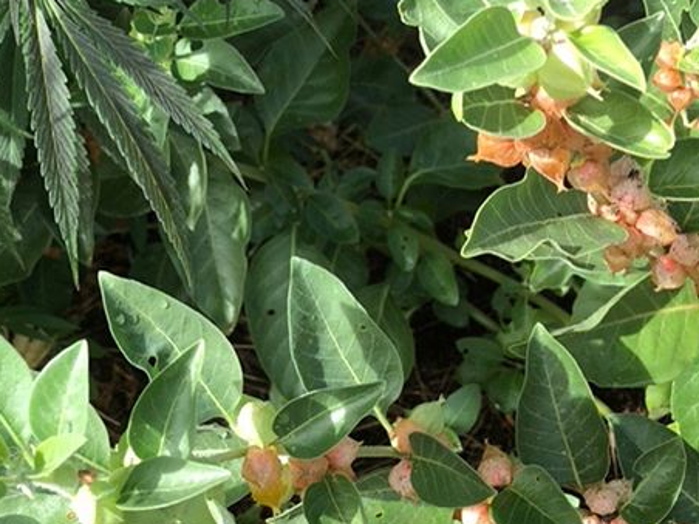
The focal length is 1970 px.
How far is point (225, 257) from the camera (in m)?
0.994
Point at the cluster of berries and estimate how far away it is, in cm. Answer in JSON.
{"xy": [543, 146], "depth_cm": 72.4}
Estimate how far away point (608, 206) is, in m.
0.745
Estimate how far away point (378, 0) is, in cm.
120.3
